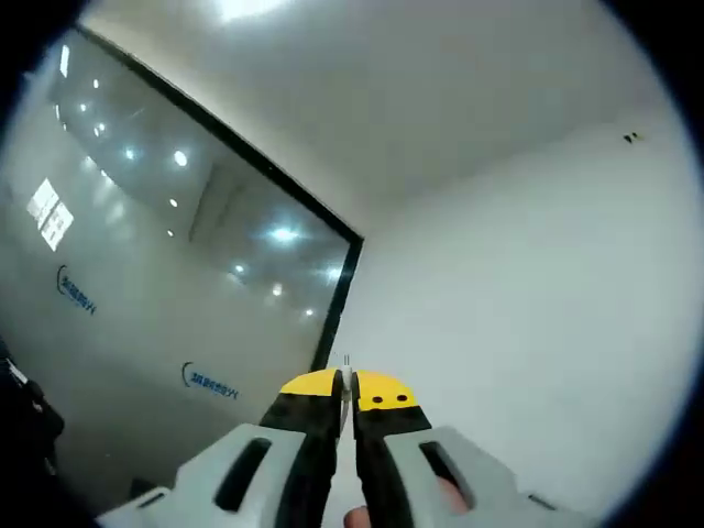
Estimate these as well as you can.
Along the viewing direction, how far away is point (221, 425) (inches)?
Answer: Roughly 25.2 inches
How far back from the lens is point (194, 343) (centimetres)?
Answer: Roughly 68.0 centimetres
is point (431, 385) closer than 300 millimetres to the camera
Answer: No
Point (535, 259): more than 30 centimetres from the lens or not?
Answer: Yes
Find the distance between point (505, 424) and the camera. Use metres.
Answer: Roughly 0.386 metres
